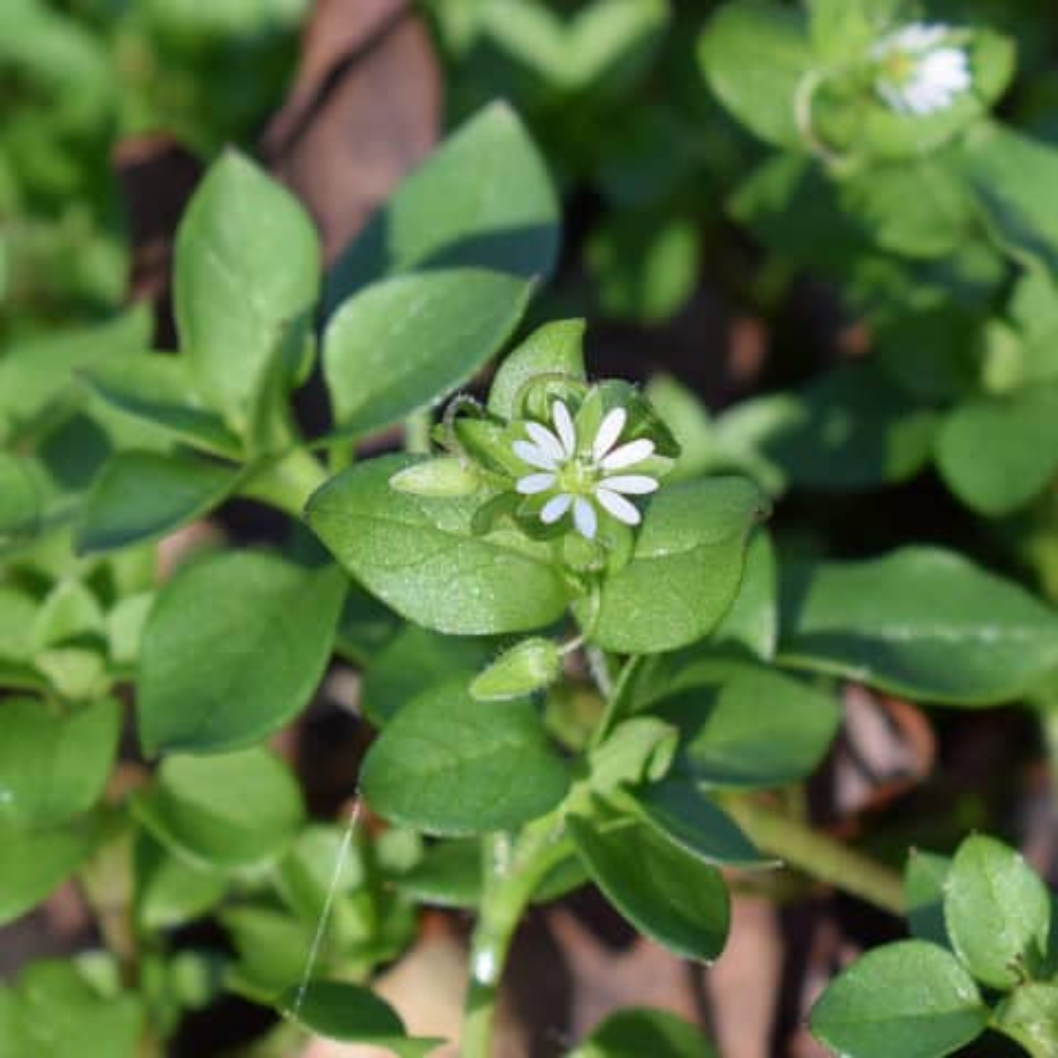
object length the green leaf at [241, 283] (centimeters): 1.9
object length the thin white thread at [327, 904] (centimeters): 1.6
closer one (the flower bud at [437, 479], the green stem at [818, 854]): flower bud
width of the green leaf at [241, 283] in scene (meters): 0.010
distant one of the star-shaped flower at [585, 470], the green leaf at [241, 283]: green leaf
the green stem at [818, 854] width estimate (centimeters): 0.3
